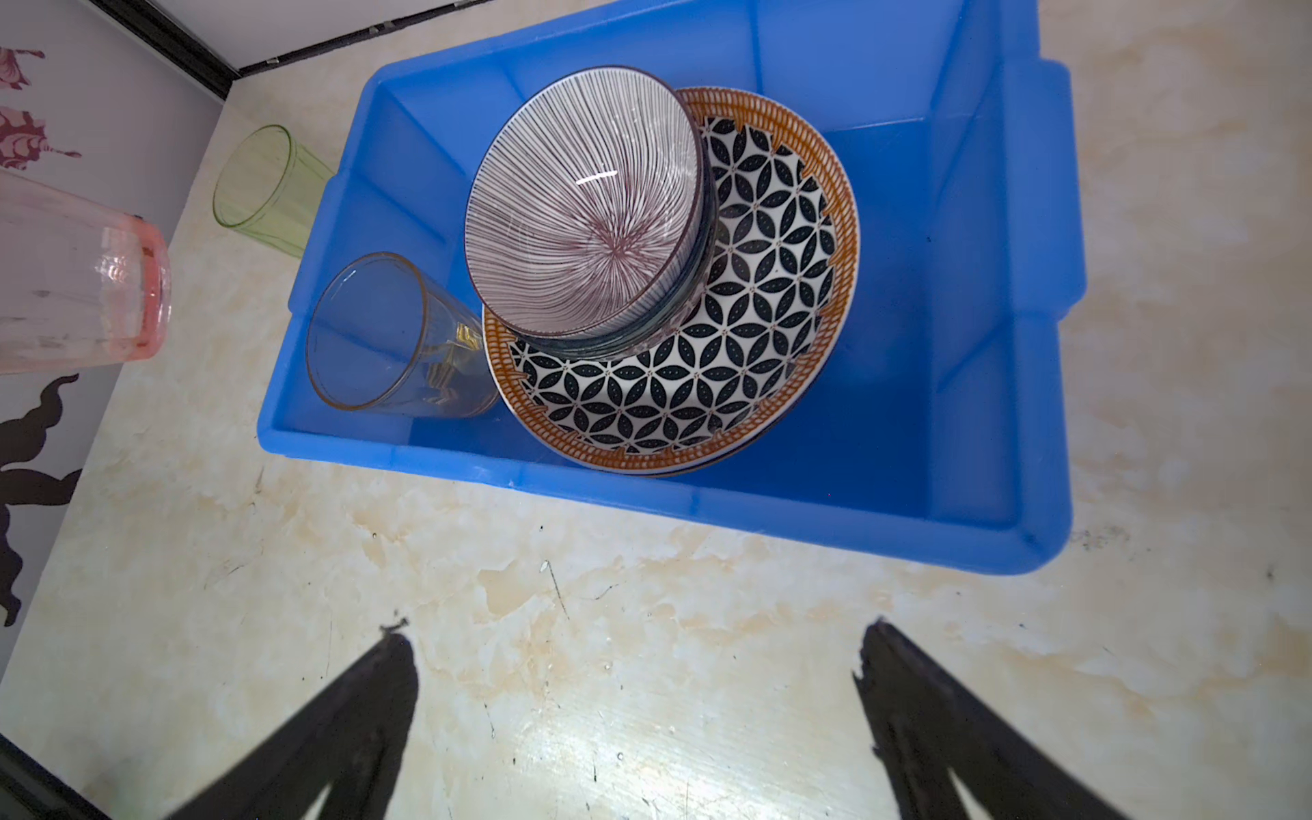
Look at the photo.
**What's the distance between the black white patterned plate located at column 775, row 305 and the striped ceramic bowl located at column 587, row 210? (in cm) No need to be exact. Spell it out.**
eleven centimetres

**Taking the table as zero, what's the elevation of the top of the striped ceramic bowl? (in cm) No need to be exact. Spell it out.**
twelve centimetres

